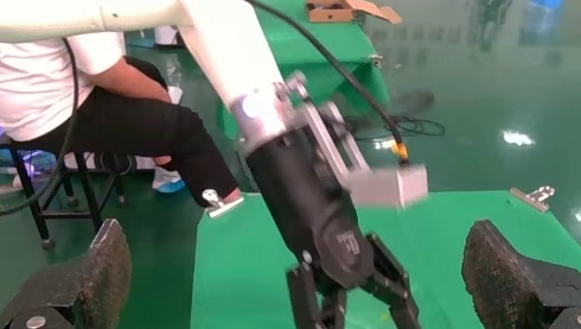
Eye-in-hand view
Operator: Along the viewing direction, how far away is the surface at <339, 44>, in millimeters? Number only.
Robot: 1848
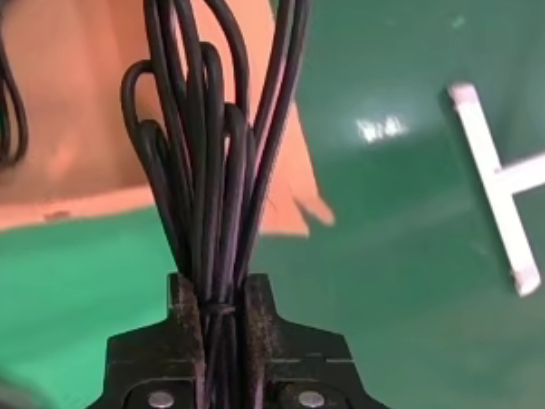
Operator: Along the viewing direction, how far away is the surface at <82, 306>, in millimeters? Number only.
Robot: 504
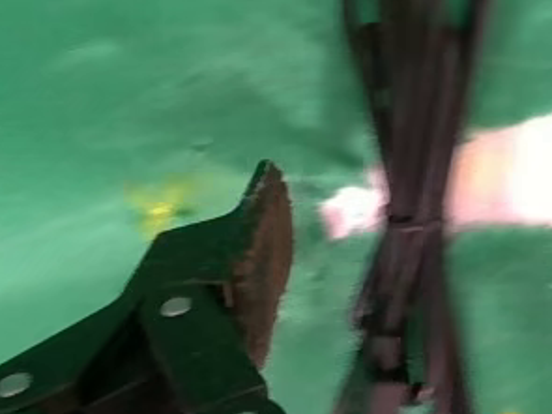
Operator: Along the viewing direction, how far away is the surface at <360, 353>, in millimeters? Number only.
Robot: 172
